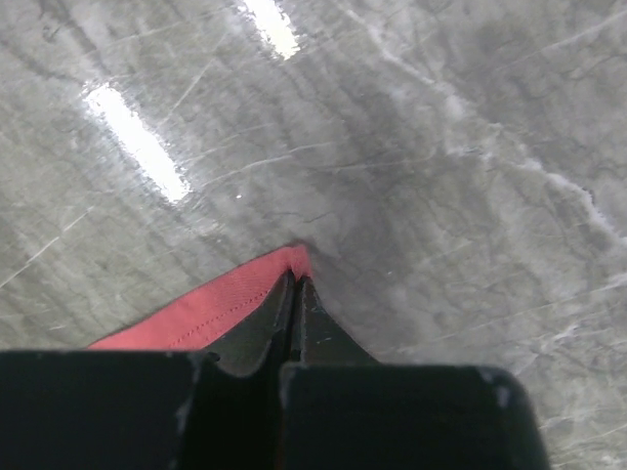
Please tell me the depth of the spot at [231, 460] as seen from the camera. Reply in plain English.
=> Close to 5.1 cm.
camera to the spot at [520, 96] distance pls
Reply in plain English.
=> It's roughly 13.3 cm from the lens.
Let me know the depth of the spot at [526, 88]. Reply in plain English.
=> I'd estimate 13.2 cm.
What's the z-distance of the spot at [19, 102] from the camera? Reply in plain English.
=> 13.2 cm or so.
